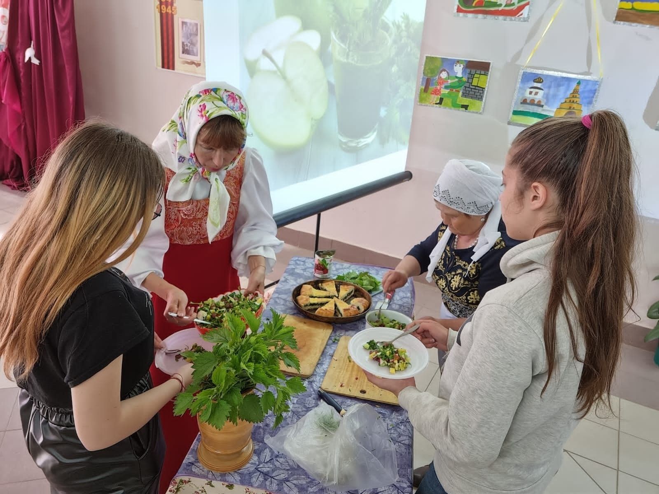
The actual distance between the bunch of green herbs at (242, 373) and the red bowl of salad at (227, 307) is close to 0.6 metres.
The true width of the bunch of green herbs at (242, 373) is 0.3 metres.
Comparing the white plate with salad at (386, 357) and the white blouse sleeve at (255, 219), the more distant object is the white blouse sleeve.
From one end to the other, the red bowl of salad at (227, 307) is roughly 0.2 metres.
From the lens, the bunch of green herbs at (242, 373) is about 1.4 metres away.
